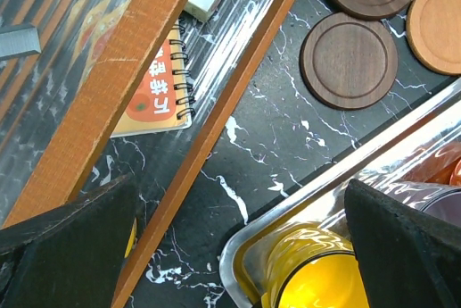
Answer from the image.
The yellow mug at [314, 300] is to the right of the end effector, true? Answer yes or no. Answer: yes
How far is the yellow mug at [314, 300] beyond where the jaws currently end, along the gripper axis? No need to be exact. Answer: 0.01 m
